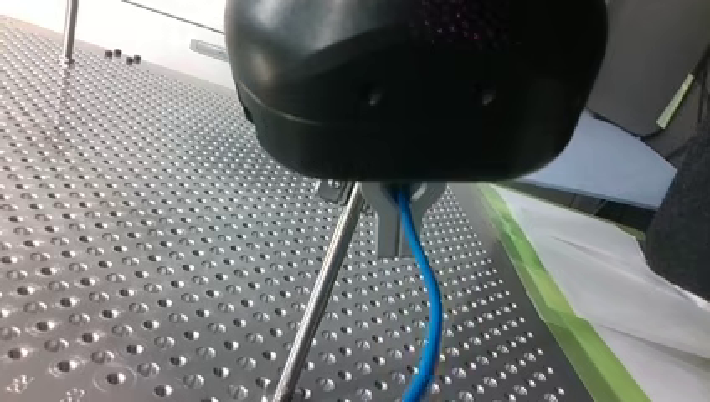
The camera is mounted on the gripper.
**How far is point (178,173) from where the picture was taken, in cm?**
43.1

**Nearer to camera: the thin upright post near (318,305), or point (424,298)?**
thin upright post near (318,305)

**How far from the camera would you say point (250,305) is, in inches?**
11.6

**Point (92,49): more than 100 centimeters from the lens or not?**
no

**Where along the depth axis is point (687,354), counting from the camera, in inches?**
17.6

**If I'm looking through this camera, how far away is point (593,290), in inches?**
20.5

